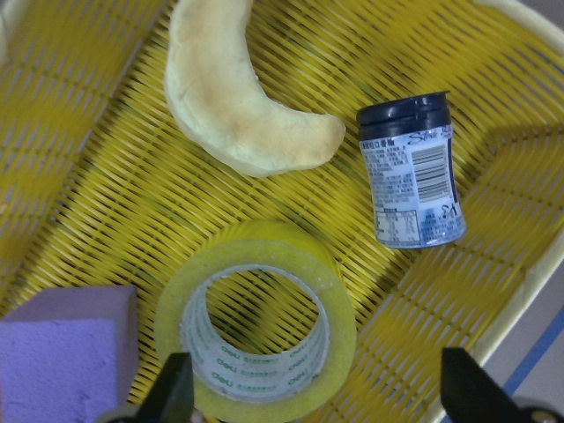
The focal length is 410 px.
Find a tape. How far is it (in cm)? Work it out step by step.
Position in the image: (241, 387)
Endpoints: (201, 249), (320, 404)
Size in the image = √((320 - 201)² + (404 - 249)²) = 195 px
Physical size ≈ 10.9 cm
Depth = focal length · physical size / size in the image = 410 · 10.9 / 195 = 22.9 cm
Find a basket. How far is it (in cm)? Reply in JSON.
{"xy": [110, 198], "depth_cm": 26.1}
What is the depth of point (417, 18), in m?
0.216
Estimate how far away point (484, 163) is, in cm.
24.9
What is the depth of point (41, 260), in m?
0.263
